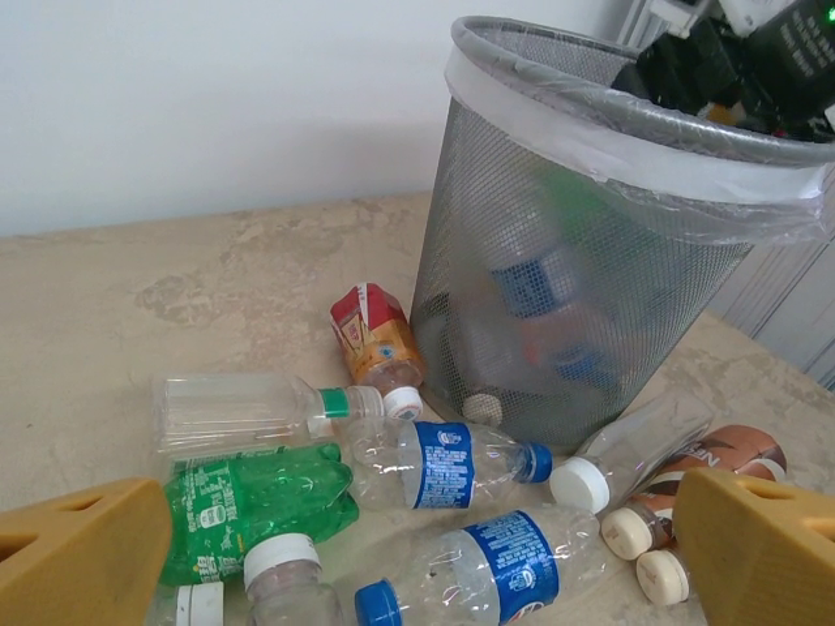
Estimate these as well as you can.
1. Ignoring the half of the frame that the green bottle at (230, 505) is missing from, which half remains to look at, right or left?
Left.
2. If this photo were mirrored left to right, would the part of the bin at (592, 215) end up on the left half?
Yes.
3. If a plate must go to the right of both the blue cap at (538, 457) and the green bottle at (230, 505) in the image, which one must it go beside, the green bottle at (230, 505) or the blue cap at (538, 457)?
The blue cap.
